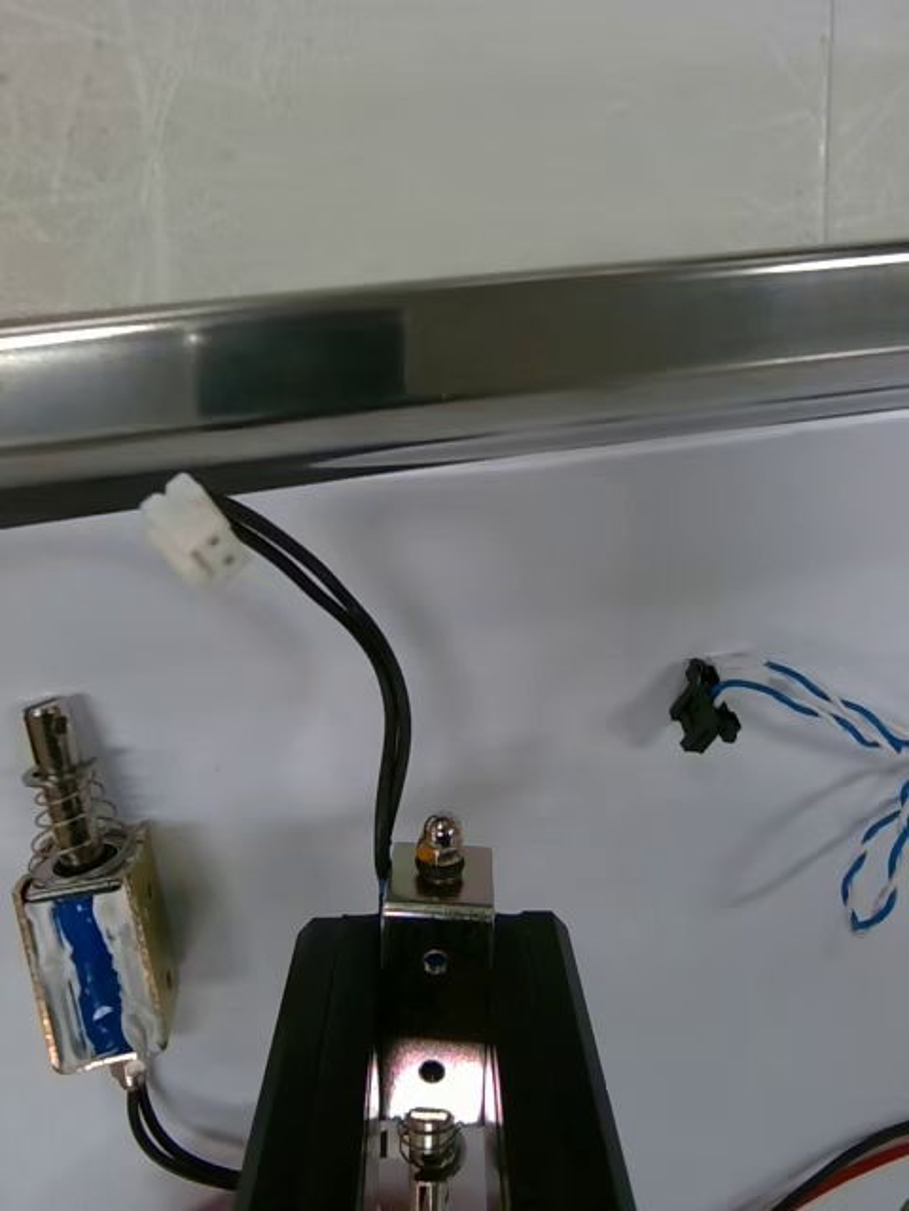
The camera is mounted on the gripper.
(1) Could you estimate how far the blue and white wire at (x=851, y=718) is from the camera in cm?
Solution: 13.0 cm.
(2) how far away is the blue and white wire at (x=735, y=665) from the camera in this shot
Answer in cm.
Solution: 12.3 cm.
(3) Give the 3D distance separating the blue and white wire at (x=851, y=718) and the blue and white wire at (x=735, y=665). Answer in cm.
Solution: 2.7 cm.
